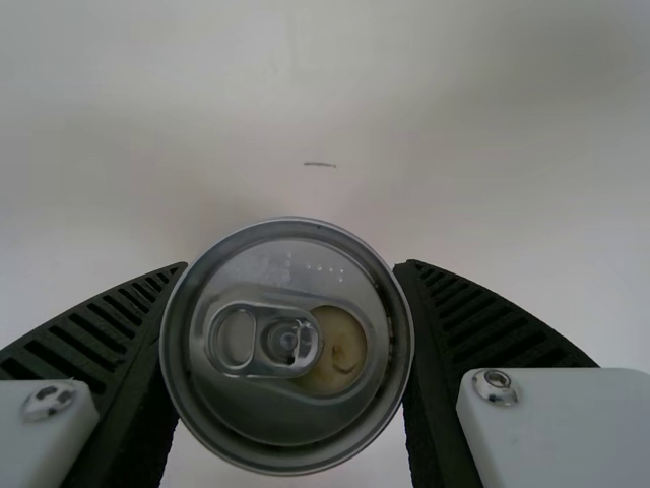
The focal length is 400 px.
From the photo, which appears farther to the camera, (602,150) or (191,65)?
(602,150)

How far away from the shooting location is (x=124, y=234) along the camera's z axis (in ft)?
0.853

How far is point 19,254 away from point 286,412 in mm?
249

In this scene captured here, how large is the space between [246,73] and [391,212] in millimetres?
144

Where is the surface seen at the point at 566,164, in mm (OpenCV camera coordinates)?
(189, -58, 307)

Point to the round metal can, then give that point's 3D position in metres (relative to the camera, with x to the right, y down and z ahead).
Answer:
(279, 406), at (-0.010, 0.037, 0.088)

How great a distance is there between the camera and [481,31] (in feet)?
1.020

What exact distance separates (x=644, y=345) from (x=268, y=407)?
334 millimetres

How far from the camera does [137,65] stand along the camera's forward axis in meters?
0.273

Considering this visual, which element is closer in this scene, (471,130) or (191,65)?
(191,65)

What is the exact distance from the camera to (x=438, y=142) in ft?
0.969

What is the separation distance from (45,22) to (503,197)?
0.347m

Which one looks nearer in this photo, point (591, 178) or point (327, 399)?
point (327, 399)

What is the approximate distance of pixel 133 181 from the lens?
0.867 ft

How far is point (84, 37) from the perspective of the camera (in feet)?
0.888

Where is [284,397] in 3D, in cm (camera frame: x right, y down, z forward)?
(-0.9, 3.6, 8.8)

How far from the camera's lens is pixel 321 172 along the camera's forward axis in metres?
0.282

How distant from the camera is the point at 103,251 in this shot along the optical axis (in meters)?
0.257
